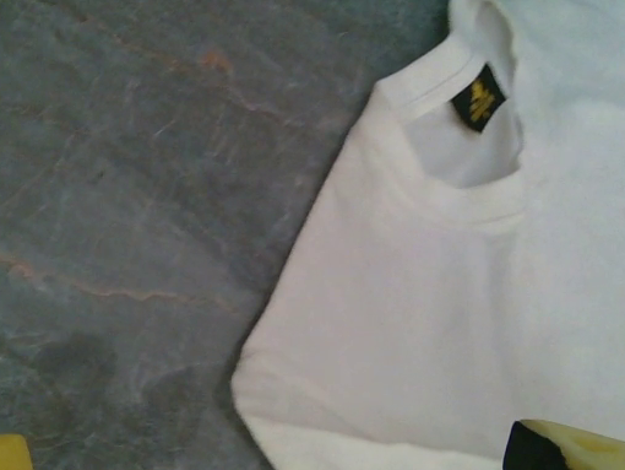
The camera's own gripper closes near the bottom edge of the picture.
**Is the black neck label right of the gripper or left of it?**
Right.

**Would the hand remain short of the black neck label following a 600 mm forward move along its axis? Yes or no?**
No.

**How much up or down, in tool terms, separates the jaws' aim from the black neck label?**
34 mm up.

